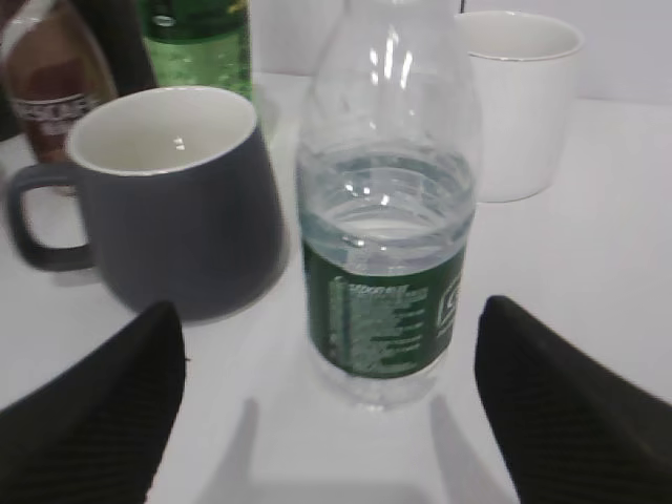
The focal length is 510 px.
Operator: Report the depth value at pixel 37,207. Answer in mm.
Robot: 307 mm.
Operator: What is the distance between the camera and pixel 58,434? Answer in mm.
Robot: 72 mm.
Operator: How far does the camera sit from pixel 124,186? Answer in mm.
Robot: 190 mm.
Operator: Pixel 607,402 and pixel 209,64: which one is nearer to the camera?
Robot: Pixel 607,402.
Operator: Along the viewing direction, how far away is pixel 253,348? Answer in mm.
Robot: 224 mm.
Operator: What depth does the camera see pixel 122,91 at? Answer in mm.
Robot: 389 mm.
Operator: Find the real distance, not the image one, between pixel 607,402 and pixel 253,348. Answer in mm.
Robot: 169 mm.
